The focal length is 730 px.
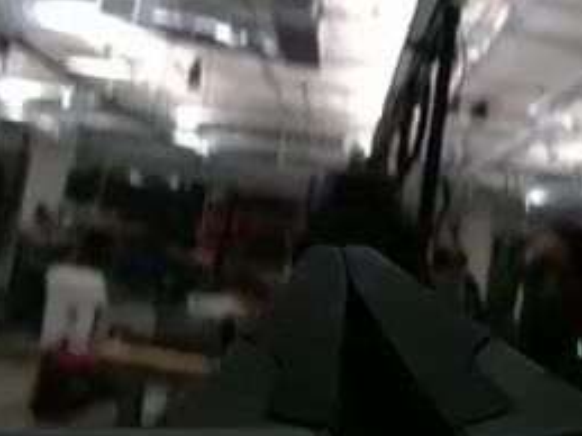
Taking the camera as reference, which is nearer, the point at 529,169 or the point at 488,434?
the point at 488,434

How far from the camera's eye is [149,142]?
5.183 metres

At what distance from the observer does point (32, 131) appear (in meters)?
5.123

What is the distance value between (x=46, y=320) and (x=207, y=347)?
3129 millimetres

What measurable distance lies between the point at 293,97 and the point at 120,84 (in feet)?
4.125

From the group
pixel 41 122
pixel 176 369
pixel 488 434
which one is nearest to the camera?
pixel 488 434

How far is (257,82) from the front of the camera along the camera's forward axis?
5.234 m

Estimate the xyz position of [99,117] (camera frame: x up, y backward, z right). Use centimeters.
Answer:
(72.3, -517.3, -137.6)

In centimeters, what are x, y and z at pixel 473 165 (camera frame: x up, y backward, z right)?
(38.2, -518.5, 129.1)

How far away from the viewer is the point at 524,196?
5.180m

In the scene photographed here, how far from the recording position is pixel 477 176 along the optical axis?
5.180 meters

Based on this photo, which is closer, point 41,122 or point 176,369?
point 176,369

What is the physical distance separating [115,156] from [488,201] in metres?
2.665

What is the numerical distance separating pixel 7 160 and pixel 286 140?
1.982m

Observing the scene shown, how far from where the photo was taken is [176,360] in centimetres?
188.0

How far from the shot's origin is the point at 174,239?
5.101 meters

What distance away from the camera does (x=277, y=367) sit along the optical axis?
0.069m

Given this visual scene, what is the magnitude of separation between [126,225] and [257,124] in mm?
1165

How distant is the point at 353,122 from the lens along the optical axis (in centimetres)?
523.8

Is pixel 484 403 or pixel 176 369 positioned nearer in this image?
pixel 484 403

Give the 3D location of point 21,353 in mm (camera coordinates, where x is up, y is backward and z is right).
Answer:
(-925, -5048, -1853)

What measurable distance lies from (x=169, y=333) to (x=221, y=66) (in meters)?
3.424

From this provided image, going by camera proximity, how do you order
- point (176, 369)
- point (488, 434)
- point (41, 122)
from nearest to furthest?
point (488, 434), point (176, 369), point (41, 122)
